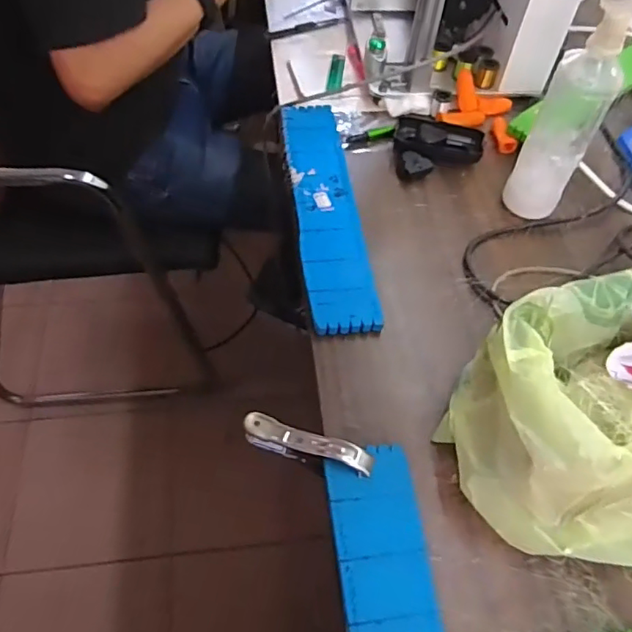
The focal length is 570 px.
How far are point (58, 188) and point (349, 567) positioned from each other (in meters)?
0.788

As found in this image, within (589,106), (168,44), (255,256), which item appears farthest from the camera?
(255,256)

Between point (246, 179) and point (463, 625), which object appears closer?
point (463, 625)

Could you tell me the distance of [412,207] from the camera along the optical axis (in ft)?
2.178

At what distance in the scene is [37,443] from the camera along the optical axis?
1157 mm

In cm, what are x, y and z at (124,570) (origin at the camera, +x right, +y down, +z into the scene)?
(-36.5, 48.4, 107.8)

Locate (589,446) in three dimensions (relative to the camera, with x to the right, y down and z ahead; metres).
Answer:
(0.184, 0.088, 0.380)

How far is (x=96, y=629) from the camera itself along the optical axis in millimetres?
1032

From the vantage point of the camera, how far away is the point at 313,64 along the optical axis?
81.9 cm

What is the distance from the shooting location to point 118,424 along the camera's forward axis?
118.6cm

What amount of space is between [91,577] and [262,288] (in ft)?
2.191

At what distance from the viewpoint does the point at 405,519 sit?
17.55 inches

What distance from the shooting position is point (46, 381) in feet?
4.187

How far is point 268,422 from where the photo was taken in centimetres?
49.7

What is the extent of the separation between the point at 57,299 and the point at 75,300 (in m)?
0.036

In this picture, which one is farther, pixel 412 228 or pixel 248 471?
pixel 248 471

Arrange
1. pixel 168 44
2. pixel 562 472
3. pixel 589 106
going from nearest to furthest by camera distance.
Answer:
1. pixel 562 472
2. pixel 589 106
3. pixel 168 44

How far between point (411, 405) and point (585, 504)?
0.162 m

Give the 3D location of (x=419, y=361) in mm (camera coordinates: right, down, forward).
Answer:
(100, 44, 545)

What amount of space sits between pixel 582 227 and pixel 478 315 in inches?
7.68

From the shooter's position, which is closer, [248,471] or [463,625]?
[463,625]

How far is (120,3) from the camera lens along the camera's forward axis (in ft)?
2.308

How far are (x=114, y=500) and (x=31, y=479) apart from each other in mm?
161
